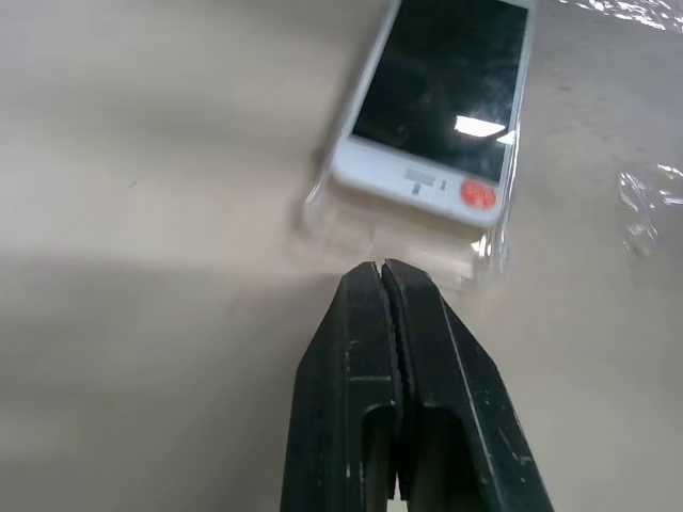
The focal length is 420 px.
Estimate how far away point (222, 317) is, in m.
0.102
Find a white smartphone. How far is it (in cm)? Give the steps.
Position in the image: (425, 141)
Edge pixels: (362, 74), (517, 116)
Apparent span = √((517 - 362)² + (116 - 74)²) = 161 px
Actual span ≈ 5.5 cm
Distance = focal length · actual span / apparent span = 420 · 5.5 / 161 = 14.3 cm
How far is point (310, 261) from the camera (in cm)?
11.4
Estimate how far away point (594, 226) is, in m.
0.133
